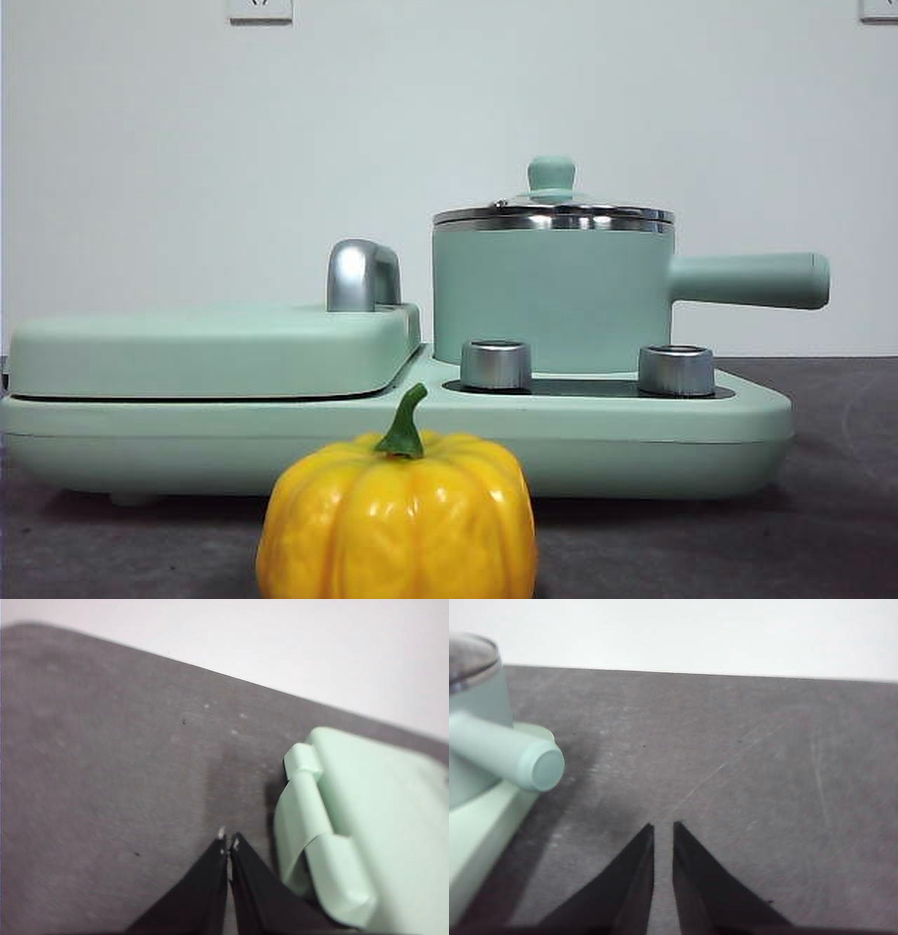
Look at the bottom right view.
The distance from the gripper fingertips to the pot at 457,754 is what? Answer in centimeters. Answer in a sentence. The gap between the jaw tips and the pot at 457,754 is about 18 centimeters.
